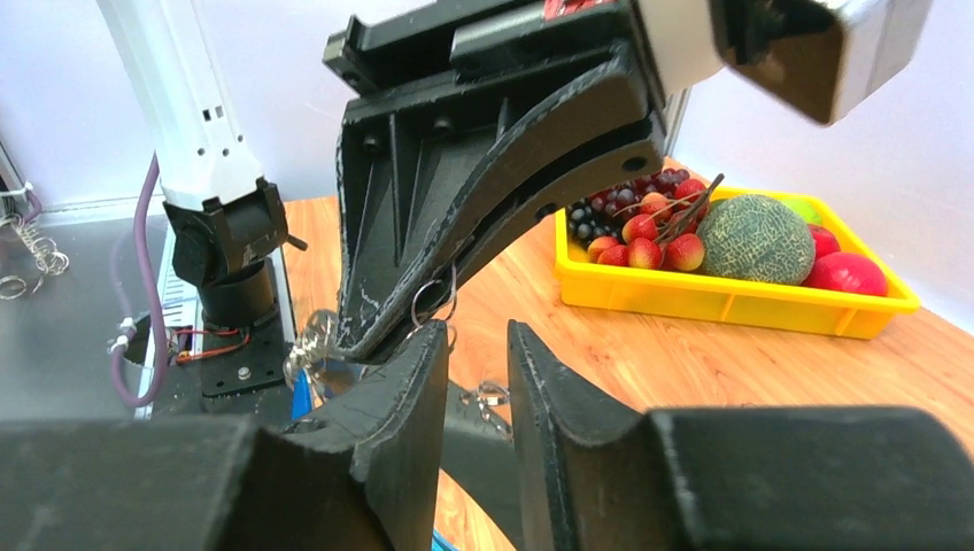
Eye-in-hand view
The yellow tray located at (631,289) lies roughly 40.8 cm from the fingertips.
